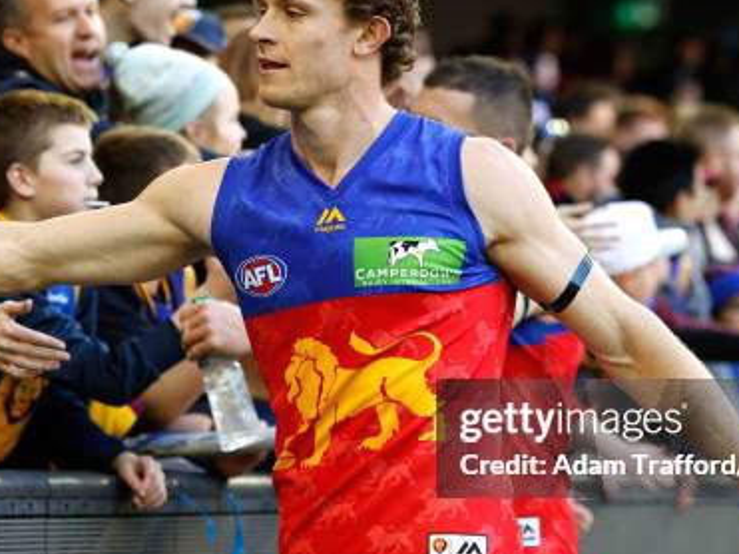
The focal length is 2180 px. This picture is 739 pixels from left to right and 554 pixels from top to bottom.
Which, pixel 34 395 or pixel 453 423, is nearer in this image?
pixel 453 423

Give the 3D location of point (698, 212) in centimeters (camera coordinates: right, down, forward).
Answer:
(144, -28, 958)

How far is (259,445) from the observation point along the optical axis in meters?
6.21

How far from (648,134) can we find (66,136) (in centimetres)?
542

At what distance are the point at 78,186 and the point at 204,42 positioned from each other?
2318 millimetres

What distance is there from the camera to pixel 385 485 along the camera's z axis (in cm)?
457

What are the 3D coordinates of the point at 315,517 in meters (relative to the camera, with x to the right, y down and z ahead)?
(-0.11, 0.51, 4.63)

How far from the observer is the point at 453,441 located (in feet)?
15.2

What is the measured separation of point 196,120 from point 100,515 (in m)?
2.12

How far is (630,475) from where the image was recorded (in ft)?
24.4

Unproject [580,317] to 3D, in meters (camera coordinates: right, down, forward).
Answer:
(0.46, 0.09, 4.78)

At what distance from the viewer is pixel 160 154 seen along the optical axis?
6.60m

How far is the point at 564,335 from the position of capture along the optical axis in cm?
633

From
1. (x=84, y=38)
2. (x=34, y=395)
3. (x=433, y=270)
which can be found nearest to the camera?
(x=433, y=270)

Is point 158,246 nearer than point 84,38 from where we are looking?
Yes

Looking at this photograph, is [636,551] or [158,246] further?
[636,551]

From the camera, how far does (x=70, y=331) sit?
5.67 metres

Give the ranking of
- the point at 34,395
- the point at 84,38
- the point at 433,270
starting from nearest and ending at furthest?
the point at 433,270
the point at 34,395
the point at 84,38

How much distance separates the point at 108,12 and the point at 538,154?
233 centimetres

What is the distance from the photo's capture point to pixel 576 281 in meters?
4.77

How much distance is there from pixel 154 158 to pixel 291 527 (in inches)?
85.1

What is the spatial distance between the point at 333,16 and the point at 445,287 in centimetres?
67

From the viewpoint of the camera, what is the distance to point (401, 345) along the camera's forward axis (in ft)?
15.1
